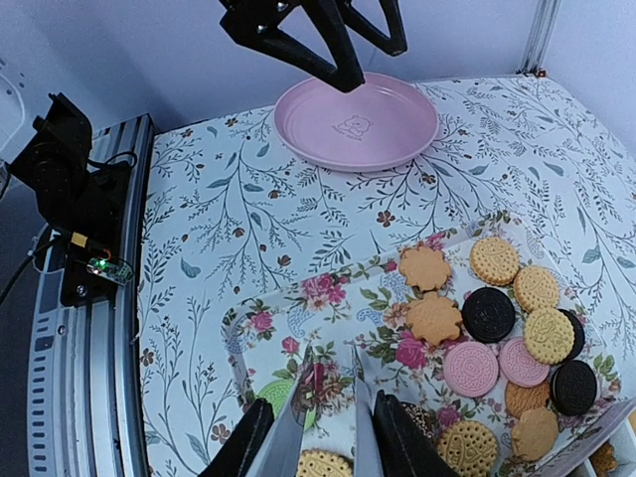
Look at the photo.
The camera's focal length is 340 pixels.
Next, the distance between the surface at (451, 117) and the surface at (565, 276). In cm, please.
Somewhere around 25.4 centimetres.
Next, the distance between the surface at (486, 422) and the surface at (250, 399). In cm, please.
Somewhere around 17.7 centimetres.
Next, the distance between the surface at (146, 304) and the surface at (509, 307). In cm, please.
Somewhere around 31.7 centimetres.
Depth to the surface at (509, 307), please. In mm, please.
I'd say 244 millimetres.
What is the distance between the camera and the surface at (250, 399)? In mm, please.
228 millimetres, roughly.
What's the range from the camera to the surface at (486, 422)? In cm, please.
Looks like 20.4 centimetres.
